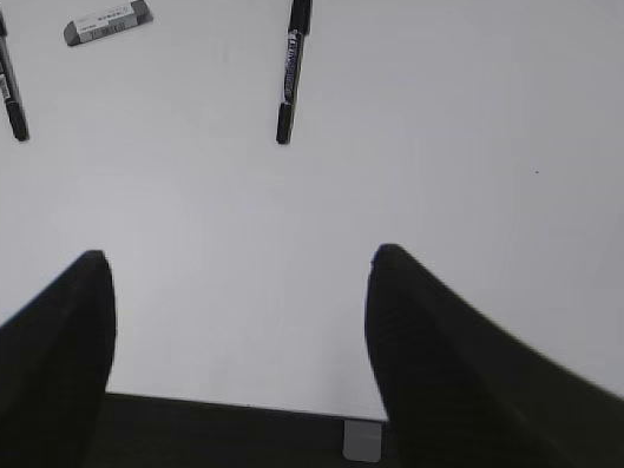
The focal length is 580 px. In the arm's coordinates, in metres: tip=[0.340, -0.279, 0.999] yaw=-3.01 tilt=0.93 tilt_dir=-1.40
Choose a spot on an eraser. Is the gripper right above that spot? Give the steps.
Eraser: at (100, 24)
Going straight down, the gripper lands at: (258, 414)
Error right in the image ≈ -0.107 m
Error up in the image ≈ 0.265 m
Image right, in the arm's axes = (cos(yaw), sin(yaw)) = (cos(-3.01), sin(-3.01)) = (-0.991, -0.131)
Image up, in the arm's axes = (-sin(yaw), cos(yaw)) = (0.131, -0.991)
Move = error right × image right + error up × image up = -0.107 × (-0.991, -0.131) + 0.265 × (0.131, -0.991) = (0.141, -0.249) m
New position = tip + move = (0.340, -0.279) + (0.141, -0.249) = (0.481, -0.528) m
Length of the move = √(0.141² + (-0.249)²) = 0.286 m
Lined up (within 0.02 m)? 0.286 ≥ 0.02, so no
